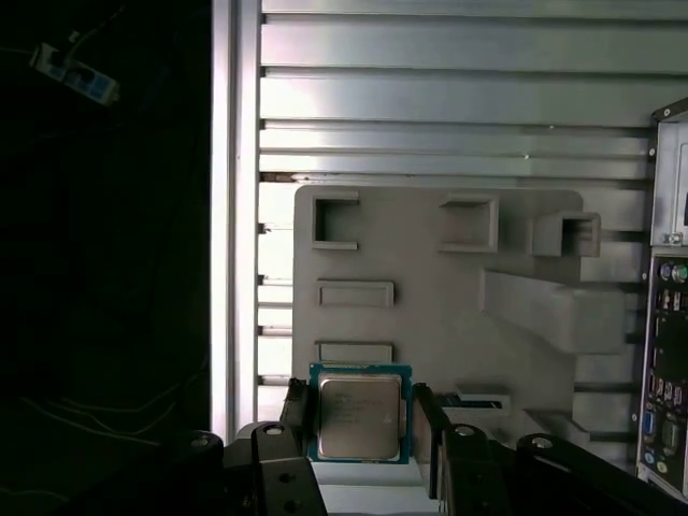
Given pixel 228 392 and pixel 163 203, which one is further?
pixel 163 203

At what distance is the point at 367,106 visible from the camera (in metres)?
0.324

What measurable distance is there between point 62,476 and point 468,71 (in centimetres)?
148.9

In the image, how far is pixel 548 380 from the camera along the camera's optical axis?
1.069ft

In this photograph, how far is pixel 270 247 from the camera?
331 millimetres

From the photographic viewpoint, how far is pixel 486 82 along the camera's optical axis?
0.321 metres

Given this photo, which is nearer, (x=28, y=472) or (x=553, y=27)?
(x=553, y=27)

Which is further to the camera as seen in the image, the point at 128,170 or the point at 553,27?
the point at 128,170

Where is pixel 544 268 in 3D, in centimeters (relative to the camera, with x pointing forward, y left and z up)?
(32.1, -15.4, -0.2)

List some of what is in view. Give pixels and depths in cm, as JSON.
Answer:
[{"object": "cpu", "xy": [360, 415], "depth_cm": 15.4}, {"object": "grey fixture tray", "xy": [430, 312], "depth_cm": 32.4}]

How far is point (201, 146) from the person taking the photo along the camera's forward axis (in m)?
1.161

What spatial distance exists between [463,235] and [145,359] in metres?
1.124

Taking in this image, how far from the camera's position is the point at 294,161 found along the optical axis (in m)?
0.328

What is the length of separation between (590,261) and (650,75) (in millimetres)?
146

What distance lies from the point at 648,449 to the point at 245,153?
373mm

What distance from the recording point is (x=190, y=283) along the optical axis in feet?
3.883

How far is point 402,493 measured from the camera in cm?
33.8

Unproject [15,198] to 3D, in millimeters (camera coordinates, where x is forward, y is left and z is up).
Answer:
(1160, 899, 187)
